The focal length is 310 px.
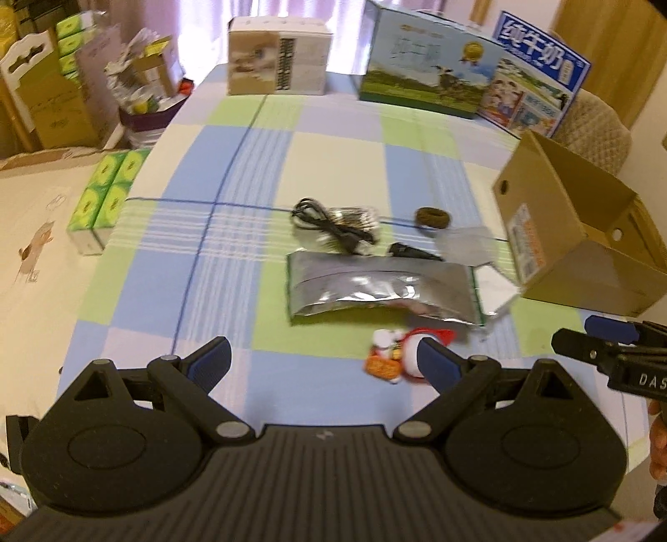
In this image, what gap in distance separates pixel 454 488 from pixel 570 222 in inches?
13.35

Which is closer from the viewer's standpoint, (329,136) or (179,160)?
(179,160)

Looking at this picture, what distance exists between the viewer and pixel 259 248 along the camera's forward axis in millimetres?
325

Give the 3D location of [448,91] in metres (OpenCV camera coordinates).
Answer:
(0.247, -0.353, 0.527)

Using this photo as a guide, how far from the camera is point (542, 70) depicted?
44.4cm

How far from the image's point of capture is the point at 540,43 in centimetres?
40.4

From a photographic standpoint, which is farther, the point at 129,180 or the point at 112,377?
the point at 129,180

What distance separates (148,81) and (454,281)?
1.037 meters

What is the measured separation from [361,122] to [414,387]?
1.393ft

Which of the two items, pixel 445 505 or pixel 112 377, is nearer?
pixel 445 505

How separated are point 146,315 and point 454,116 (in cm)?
66.4

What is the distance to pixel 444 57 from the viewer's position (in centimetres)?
45.9

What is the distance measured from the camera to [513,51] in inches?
17.91

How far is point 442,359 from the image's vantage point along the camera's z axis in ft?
0.364

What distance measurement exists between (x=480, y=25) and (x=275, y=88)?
808 mm

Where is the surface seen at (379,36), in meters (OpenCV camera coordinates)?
(0.090, -0.392, 0.424)

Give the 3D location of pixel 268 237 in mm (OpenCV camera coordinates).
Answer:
(-64, -31, 335)

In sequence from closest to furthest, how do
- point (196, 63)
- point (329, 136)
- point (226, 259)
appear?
point (226, 259)
point (329, 136)
point (196, 63)

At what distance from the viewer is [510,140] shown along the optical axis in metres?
0.583

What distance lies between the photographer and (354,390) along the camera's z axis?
0.256m

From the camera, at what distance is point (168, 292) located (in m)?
0.278

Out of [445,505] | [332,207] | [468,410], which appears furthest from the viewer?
[332,207]

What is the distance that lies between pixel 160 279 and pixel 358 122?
0.400 metres
